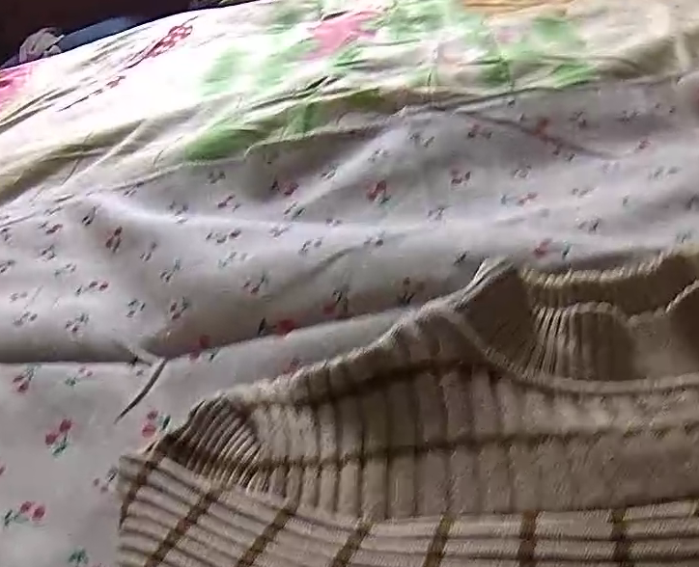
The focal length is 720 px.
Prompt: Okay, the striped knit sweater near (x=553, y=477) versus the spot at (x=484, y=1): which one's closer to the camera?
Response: the striped knit sweater near (x=553, y=477)

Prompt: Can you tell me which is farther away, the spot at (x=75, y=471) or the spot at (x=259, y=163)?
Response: the spot at (x=259, y=163)

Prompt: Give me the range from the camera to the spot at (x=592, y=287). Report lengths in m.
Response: 0.270 m

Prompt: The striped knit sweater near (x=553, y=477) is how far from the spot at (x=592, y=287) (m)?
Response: 0.090 m

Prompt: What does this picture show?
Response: A ribbed beige sweater with brown stripes lies on white fabric with a small cherry print, with brightly patterned floral fabric behind it.

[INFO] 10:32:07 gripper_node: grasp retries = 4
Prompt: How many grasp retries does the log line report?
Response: The log line reports 4 grasp retries.

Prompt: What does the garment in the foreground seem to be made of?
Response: Ribbed knit fabric.

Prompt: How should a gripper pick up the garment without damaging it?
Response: Pinch a fold gently and lift slowly.

